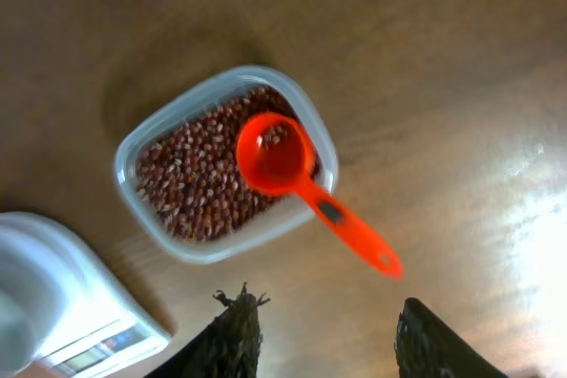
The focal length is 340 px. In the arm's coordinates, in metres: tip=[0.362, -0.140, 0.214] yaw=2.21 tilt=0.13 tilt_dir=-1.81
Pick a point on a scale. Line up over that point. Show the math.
Scale: pixel (89, 332)
Spot straight below the gripper: (355, 148)
Error right in the image: about -0.300 m
Error up in the image: about -0.219 m
Image right, in the arm's axes = (cos(yaw), sin(yaw)) = (cos(2.21), sin(2.21)) = (-0.597, 0.803)
Image up, in the arm's axes = (-sin(yaw), cos(yaw)) = (-0.803, -0.597)
Move = error right * image right + error up * image up = -0.300 * (-0.597, 0.803) + (-0.219) * (-0.803, -0.597) = (0.355, -0.110) m
New position = tip + move = (0.362, -0.140) + (0.355, -0.110) = (0.717, -0.250) m
Distance to move = sqrt(0.355^2 + (-0.110)^2) = 0.372 m
Already lined up (within 0.02 m)? 0.372 >= 0.02, so no
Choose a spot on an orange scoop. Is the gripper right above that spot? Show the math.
Orange scoop: pixel (276, 163)
Spot straight below the gripper: (355, 148)
Error right in the image: about -0.059 m
Error up in the image: about -0.002 m
Image right, in the arm's axes = (cos(yaw), sin(yaw)) = (cos(2.21), sin(2.21)) = (-0.597, 0.803)
Image up, in the arm's axes = (-sin(yaw), cos(yaw)) = (-0.803, -0.597)
Move = error right * image right + error up * image up = -0.059 * (-0.597, 0.803) + (-0.002) * (-0.803, -0.597) = (0.037, -0.046) m
New position = tip + move = (0.362, -0.140) + (0.037, -0.046) = (0.399, -0.186) m
Distance to move = sqrt(0.037^2 + (-0.046)^2) = 0.059 m
Lined up (within 0.02 m)? 0.059 >= 0.02, so no
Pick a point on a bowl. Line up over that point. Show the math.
Bowl: pixel (229, 84)
Spot straight below the gripper: (355, 148)
Error right in the image: about -0.084 m
Error up in the image: about 0.056 m
Image right, in the arm's axes = (cos(yaw), sin(yaw)) = (cos(2.21), sin(2.21)) = (-0.597, 0.803)
Image up, in the arm's axes = (-sin(yaw), cos(yaw)) = (-0.803, -0.597)
Move = error right * image right + error up * image up = -0.084 * (-0.597, 0.803) + 0.056 * (-0.803, -0.597) = (0.005, -0.101) m
New position = tip + move = (0.362, -0.140) + (0.005, -0.101) = (0.367, -0.241) m
Distance to move = sqrt(0.005^2 + (-0.101)^2) = 0.101 m
Already lined up (within 0.02 m)? 0.101 >= 0.02, so no
